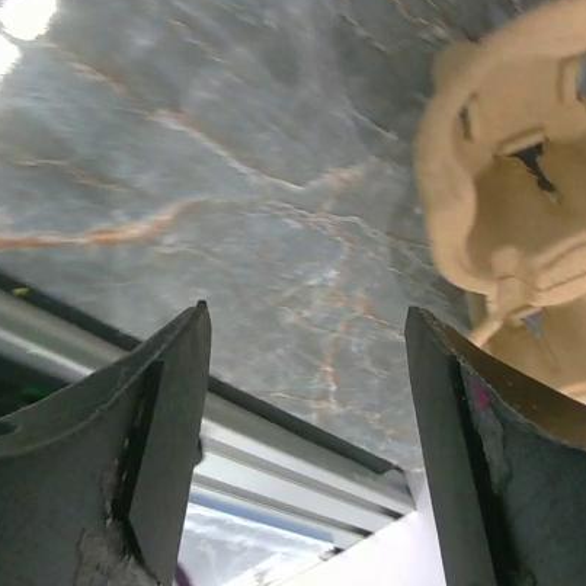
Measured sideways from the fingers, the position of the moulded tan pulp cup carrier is 10.2 centimetres to the right.
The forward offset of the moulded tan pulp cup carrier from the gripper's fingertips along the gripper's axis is 8.9 centimetres.
